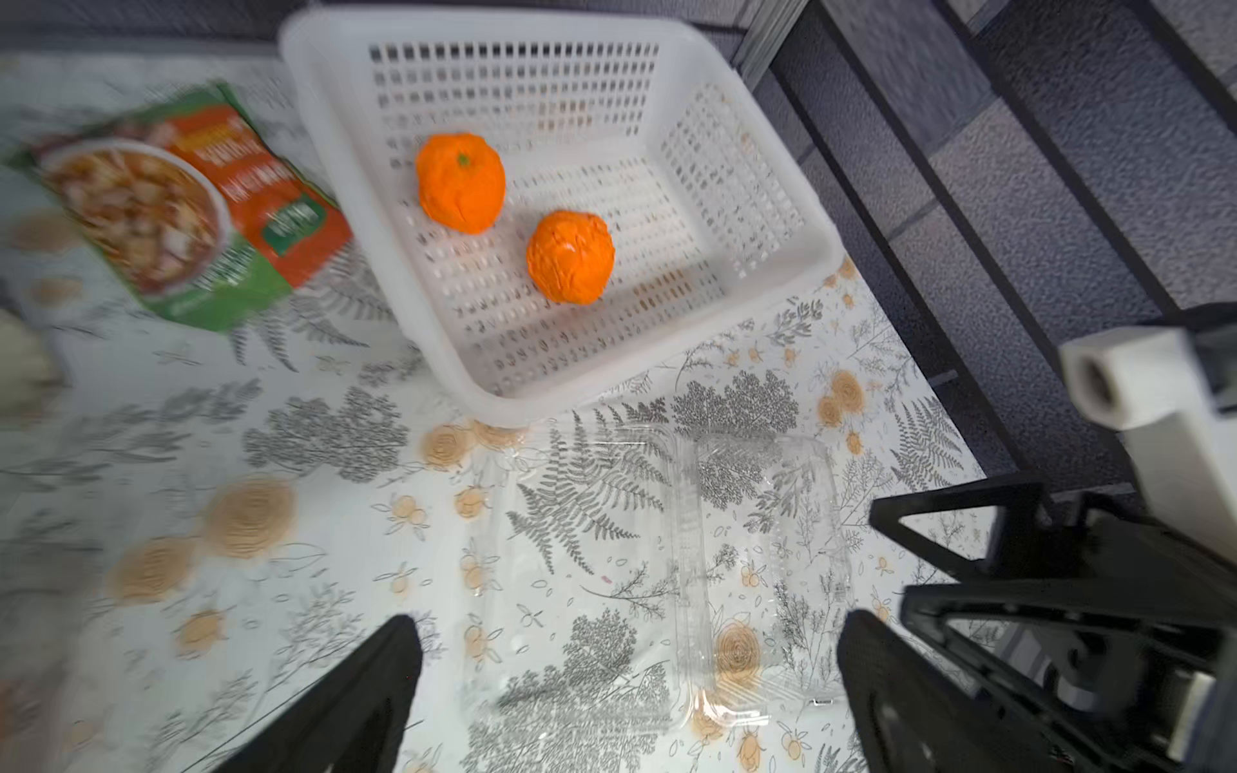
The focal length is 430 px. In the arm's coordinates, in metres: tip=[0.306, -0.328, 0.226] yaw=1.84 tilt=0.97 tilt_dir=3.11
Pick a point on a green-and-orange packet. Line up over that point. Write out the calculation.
Green-and-orange packet: at (187, 200)
Spot straight below the gripper: (493, 613)
Offset right in the image ~ -0.216 m
Offset up in the image ~ 0.219 m
Image right, in the arm's axes = (cos(yaw), sin(yaw)) = (cos(1.84), sin(1.84)) = (-0.266, 0.964)
Image up, in the arm's axes = (-sin(yaw), cos(yaw)) = (-0.964, -0.266)
Move = offset right * image right + offset up * image up = -0.216 * (-0.266, 0.964) + 0.219 * (-0.964, -0.266) = (-0.154, -0.266) m
Goal = tip + move = (0.306, -0.328) + (-0.154, -0.266) = (0.152, -0.594) m
Distance to move = sqrt((-0.154)**2 + (-0.266)**2) = 0.307 m
Lined up before moving (within 0.02 m)? 0.307 >= 0.02, so no
